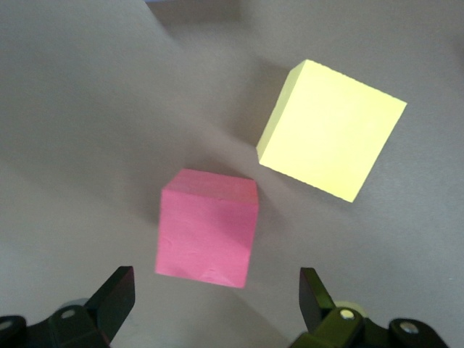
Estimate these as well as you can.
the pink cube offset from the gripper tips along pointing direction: 0.011m.
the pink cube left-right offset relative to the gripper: Left by 0.005m.
